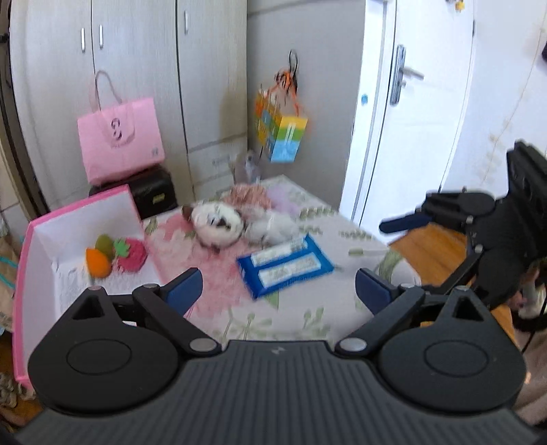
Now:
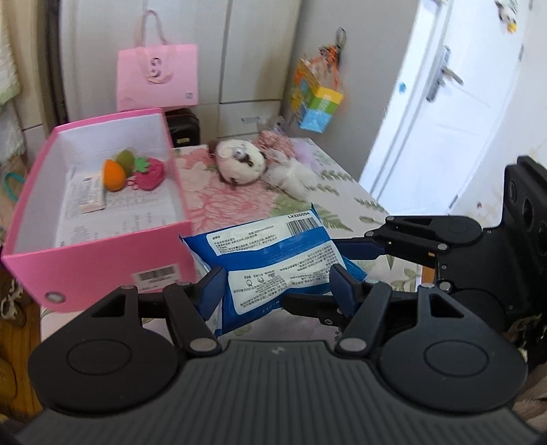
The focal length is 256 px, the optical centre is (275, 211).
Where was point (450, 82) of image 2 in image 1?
[410, 80]
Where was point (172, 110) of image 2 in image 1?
[141, 170]
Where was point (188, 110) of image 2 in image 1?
[157, 166]
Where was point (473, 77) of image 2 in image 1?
[432, 69]
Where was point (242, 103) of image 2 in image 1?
[209, 146]
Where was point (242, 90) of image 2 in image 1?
[207, 133]
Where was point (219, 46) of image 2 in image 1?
[175, 93]
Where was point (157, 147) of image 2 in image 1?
[133, 227]
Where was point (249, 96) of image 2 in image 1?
[215, 137]
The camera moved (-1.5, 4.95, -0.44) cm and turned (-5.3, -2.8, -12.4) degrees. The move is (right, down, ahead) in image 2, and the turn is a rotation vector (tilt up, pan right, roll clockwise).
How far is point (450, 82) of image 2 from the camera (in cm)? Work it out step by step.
In image 1: (410, 80)
Lens distortion: too large to triangulate
Estimated depth ≈ 69.9 cm
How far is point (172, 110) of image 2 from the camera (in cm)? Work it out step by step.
In image 1: (141, 170)
Lens distortion: too large to triangulate
Estimated depth ≈ 90.7 cm
